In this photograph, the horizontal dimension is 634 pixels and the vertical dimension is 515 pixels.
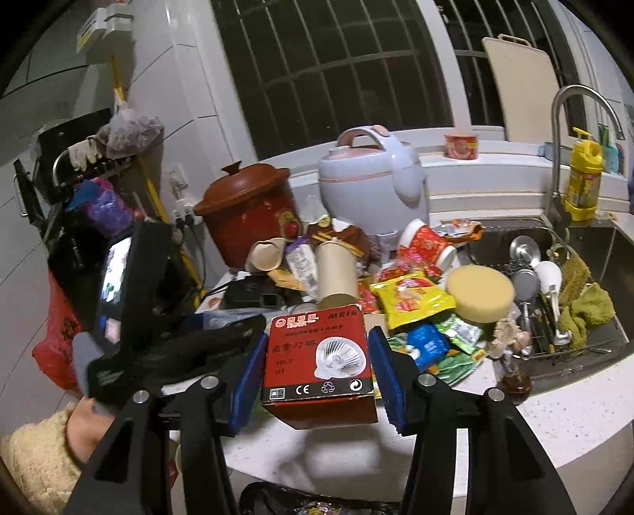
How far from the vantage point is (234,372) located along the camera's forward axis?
0.080 m

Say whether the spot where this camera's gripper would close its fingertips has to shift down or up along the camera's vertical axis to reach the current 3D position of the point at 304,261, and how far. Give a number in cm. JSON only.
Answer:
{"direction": "up", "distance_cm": 5.9}

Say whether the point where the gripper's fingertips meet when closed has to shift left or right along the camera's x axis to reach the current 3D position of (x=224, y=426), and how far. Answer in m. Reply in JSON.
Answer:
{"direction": "left", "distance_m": 0.029}

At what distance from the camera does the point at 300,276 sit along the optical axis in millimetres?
399

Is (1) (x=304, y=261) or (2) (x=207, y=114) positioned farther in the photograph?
(2) (x=207, y=114)

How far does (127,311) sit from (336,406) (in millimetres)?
119

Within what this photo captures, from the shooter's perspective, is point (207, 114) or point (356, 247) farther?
point (207, 114)

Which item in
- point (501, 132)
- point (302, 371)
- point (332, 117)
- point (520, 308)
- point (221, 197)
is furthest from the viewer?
point (332, 117)

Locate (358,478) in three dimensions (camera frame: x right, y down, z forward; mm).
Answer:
(36, 188, 164)

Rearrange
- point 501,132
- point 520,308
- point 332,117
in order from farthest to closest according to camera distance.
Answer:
point 332,117
point 501,132
point 520,308

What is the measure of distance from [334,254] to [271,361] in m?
0.238

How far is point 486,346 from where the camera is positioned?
21.4cm

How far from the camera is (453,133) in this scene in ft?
1.651

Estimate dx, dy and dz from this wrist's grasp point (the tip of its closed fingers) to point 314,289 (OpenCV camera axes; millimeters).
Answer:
(-9, -13, 249)

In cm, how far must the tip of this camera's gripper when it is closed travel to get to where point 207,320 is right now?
15.8

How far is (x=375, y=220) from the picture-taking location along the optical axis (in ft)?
1.242

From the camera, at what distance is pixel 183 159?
60.5 cm

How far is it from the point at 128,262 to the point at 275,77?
0.887 m

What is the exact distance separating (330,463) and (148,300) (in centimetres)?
21.2

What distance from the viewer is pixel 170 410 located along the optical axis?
0.060 metres

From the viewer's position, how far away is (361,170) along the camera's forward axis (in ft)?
1.138

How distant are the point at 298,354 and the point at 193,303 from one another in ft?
2.887

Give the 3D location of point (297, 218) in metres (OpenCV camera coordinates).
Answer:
(-0.047, -0.119, 0.507)

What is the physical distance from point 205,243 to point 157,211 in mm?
217

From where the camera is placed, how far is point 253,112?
2.444 ft

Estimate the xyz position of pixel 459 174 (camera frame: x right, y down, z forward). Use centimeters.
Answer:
(33.9, -24.3, 48.3)

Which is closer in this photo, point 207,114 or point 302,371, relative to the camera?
point 302,371
